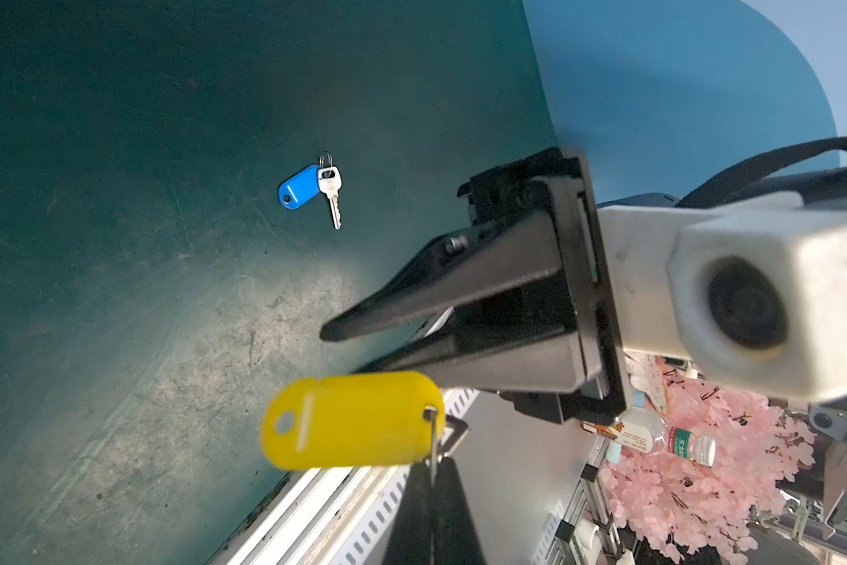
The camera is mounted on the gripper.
Destination is the yellow tag located at [352, 421]. Moving the blue-tagged key located at [310, 187] there: closer to the camera or farther from the camera?
=> closer
Which is it in the photo: is the blue-tagged key located at [310, 187] up or down from the yellow tag located at [352, 421]?
=> up
